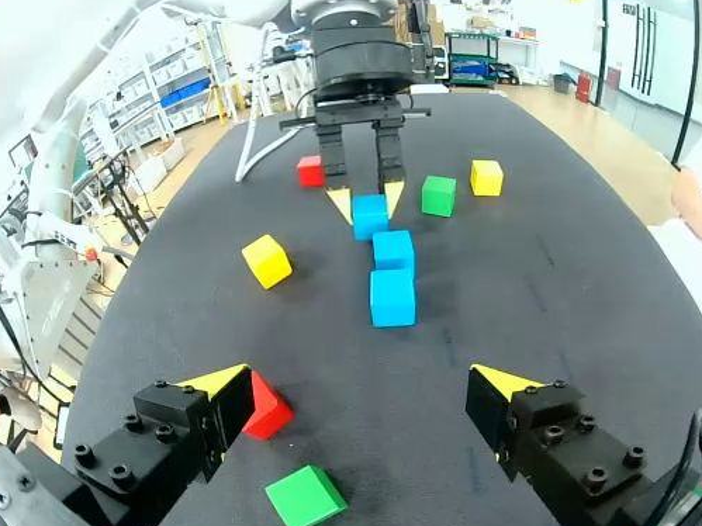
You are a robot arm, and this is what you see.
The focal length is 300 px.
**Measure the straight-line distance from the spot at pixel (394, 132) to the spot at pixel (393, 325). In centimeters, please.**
16.8

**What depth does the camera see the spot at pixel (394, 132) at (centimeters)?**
24.9

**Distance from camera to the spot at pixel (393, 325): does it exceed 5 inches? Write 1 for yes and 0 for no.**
1

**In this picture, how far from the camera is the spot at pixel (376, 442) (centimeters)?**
15.8

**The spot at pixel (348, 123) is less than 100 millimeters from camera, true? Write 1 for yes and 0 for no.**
0

